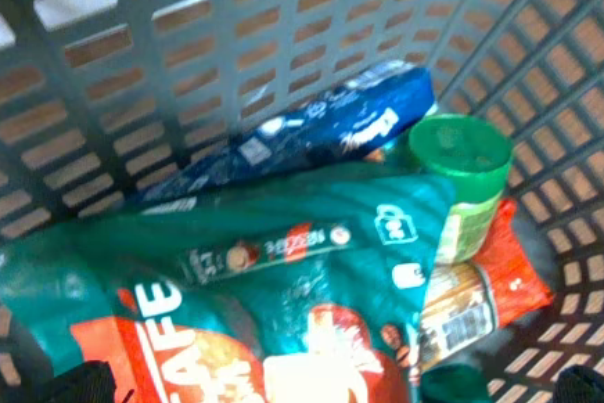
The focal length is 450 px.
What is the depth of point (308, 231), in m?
0.200
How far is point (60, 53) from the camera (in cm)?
15.8
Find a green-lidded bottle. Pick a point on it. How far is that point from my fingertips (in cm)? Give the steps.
Where the fingertips would meet: at (329, 388), depth ≈ 9.5 cm
Green-lidded bottle: at (459, 146), depth ≈ 27.3 cm
Forward = object depth - fingertip depth = 27.3 - 9.5 = 17.8 cm
Right of the fingertips ≈ 7.7 cm
Down from the fingertips ≈ -8.4 cm
Total distance = √(forward² + right² + down²) = √(17.8² + 7.7² + (-8.4)²) = 21.1 cm
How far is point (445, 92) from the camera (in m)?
0.363
